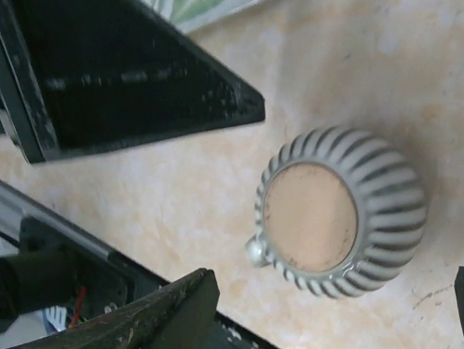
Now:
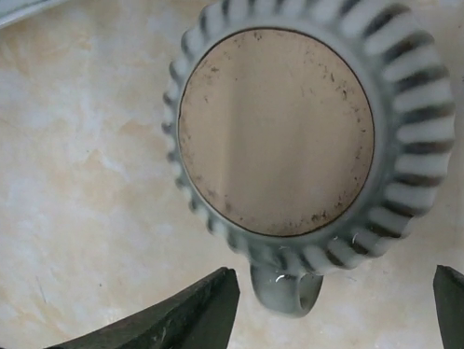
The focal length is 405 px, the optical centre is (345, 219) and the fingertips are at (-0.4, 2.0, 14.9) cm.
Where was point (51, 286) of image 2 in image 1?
[168, 212]
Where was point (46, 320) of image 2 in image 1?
[160, 237]
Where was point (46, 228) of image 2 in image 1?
[173, 169]
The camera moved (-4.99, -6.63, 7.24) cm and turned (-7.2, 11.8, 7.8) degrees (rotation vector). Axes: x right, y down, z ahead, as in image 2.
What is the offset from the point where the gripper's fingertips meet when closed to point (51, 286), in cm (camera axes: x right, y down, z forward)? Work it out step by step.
In image 1: (168, 212)
Lens distortion: small
Without the rotation = (168, 212) rotated by (7.2, -11.8, -7.8) degrees = (53, 190)
Disparity in y = 190 − 286 = -96 px
Pixels from centre = 190 − 219 = -29 px
Depth = (focal length × move down − pixels from centre × move ahead) ÷ disparity = (405 × (-6.63) − (-29) × 7.24) ÷ (-96) = (-2685.15 − (-209.96)) ÷ (-96) = -2475.19 ÷ (-96) = 25.8 cm
Right of the camera ≈ -19.1 cm
Down from the camera ≈ 4.4 cm
From the fingertips = (right, down, depth) − fingertips = (-19.1, 4.4, 25.8) − (-0.4, 2.0, 14.9) = (-18.7, 2.4, 10.9) cm
Between the fingers? no
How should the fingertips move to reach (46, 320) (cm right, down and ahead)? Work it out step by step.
In image 1: (160, 237)
Lens distortion: small
Without the rotation = (160, 237) rotated by (7.2, -11.8, -7.8) degrees = (49, 219)
Disparity in y = 219 − 320 = -101 px
Pixels from centre = 219 − 219 = 0 px
Depth = (focal length × move down − pixels from centre × move ahead) ÷ disparity = (405 × (-6.63) − 0 × 7.24) ÷ (-101) = (-2685.15 − 0) ÷ (-101) = -2685.15 ÷ (-101) = 26.6 cm
Right of the camera ≈ -20.0 cm
Down from the camera ≈ 6.8 cm
From the fingertips = (right, down, depth) − fingertips = (-20.0, 6.8, 26.6) − (-0.4, 2.0, 14.9) = (-19.6, 4.8, 11.7) cm
Between the fingers? no
